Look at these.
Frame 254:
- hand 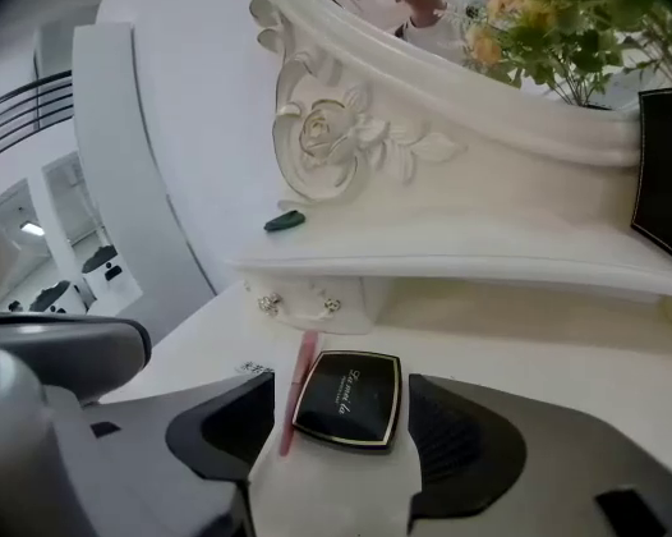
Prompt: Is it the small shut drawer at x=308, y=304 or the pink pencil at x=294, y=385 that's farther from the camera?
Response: small shut drawer

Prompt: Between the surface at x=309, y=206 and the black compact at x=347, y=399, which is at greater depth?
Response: surface at x=309, y=206

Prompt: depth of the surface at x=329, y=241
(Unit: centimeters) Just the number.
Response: 15.9

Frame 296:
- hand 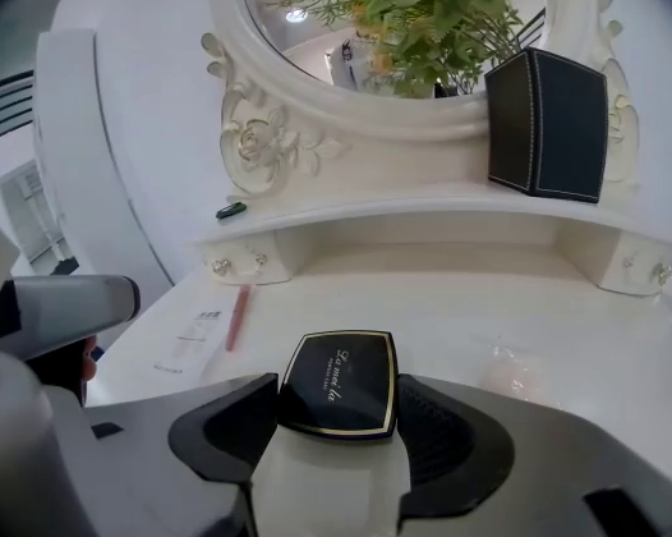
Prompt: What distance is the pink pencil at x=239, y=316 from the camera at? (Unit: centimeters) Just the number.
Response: 20.7

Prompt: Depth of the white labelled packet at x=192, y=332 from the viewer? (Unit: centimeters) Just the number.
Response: 19.9

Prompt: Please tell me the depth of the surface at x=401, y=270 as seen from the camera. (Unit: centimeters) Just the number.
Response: 22.1

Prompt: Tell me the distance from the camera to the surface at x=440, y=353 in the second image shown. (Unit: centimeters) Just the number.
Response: 12.1

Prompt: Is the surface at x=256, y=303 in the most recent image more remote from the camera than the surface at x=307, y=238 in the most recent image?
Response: Nope.

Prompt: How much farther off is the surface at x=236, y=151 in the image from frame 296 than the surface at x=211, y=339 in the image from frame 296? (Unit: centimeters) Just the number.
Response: 9.8

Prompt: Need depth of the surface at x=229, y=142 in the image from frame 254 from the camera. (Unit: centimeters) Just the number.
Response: 32.7

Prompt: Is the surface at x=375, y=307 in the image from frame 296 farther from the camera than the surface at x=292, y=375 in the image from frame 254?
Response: Yep.

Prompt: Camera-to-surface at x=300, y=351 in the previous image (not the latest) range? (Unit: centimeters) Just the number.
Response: 16.6

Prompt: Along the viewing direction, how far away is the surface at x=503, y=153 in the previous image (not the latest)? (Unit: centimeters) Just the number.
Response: 12.6

